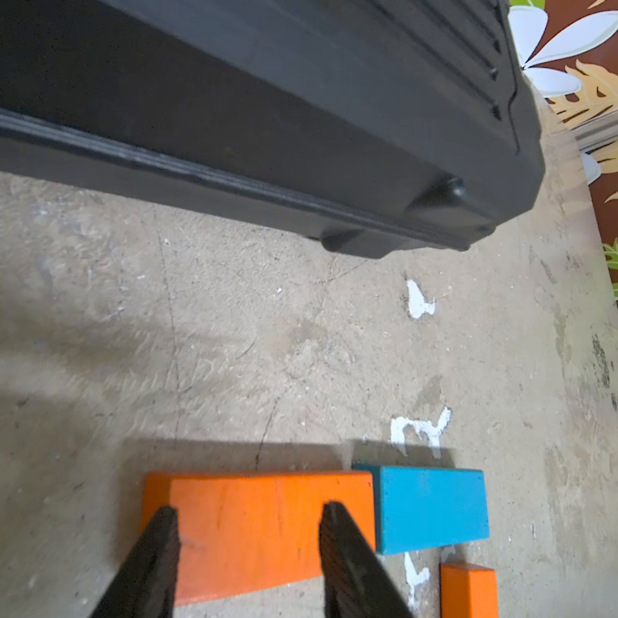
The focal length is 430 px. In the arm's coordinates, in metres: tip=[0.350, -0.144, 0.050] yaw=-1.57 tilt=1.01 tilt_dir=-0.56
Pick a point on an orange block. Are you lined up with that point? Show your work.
Orange block: pixel (249, 517)
Going straight down, the gripper lands at: (195, 515)
Gap right in the image ~ 0.018 m
Gap up in the image ~ -0.002 m
Image right, in the arm's axes = (cos(yaw), sin(yaw)) = (cos(-1.57), sin(-1.57)) = (0.001, -1.000)
Image up, in the arm's axes = (-sin(yaw), cos(yaw)) = (1.000, 0.001)
Move = gap right * image right + gap up * image up = 0.018 * (0.001, -1.000) + (-0.002) * (1.000, 0.001) = (-0.002, -0.018) m
New position = tip + move = (0.350, -0.144) + (-0.002, -0.018) = (0.348, -0.162) m
Length of the move = sqrt((-0.002)**2 + (-0.018)**2) = 0.018 m
Lined up (within 0.02 m)? 0.018 < 0.02, so yes
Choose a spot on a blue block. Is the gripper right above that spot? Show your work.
Blue block: pixel (430, 503)
Going straight down, the gripper lands at: (195, 515)
Gap right in the image ~ 0.119 m
Gap up in the image ~ -0.006 m, after correcting for the viewing angle (in raw pixels, the point is above the landing spot)
Image right, in the arm's axes = (cos(yaw), sin(yaw)) = (cos(-1.57), sin(-1.57)) = (0.001, -1.000)
Image up, in the arm's axes = (-sin(yaw), cos(yaw)) = (1.000, 0.001)
Move = gap right * image right + gap up * image up = 0.119 * (0.001, -1.000) + (-0.006) * (1.000, 0.001) = (-0.006, -0.119) m
New position = tip + move = (0.350, -0.144) + (-0.006, -0.119) = (0.344, -0.263) m
Length of the move = sqrt((-0.006)**2 + (-0.119)**2) = 0.119 m
Lined up (within 0.02 m)? 0.119 >= 0.02, so no
